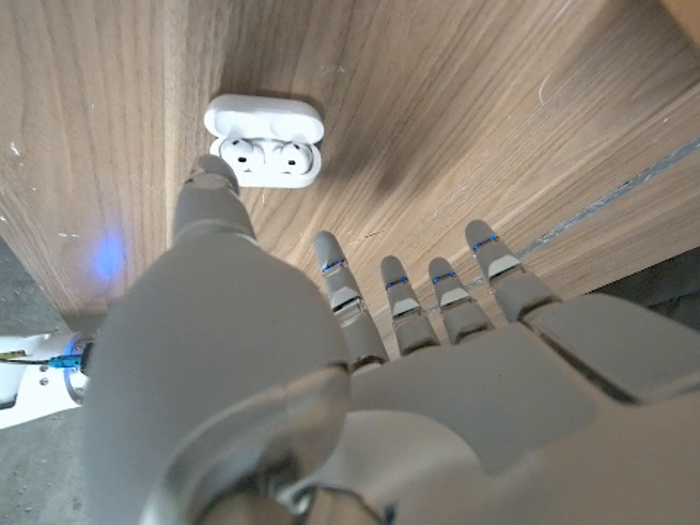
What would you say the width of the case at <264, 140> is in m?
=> 0.054 metres
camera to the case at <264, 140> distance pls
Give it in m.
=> 0.176 metres
